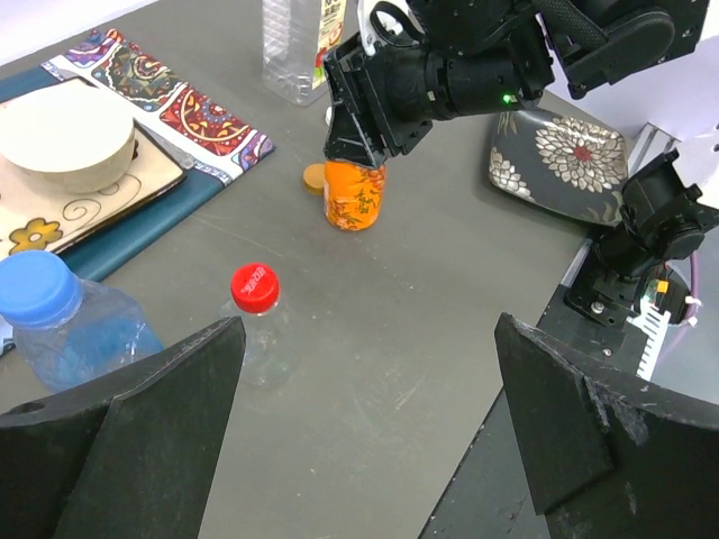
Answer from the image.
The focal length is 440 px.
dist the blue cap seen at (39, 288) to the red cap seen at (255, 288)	11.2 centimeters.
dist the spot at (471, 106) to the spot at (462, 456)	30.0 centimeters.
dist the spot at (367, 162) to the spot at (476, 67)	13.1 centimeters.
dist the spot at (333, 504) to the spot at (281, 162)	37.8 centimeters.
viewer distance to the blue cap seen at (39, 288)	18.9 centimeters.
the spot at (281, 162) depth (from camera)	53.6 centimeters.
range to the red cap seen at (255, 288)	27.3 centimeters.
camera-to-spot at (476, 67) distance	28.5 centimeters.
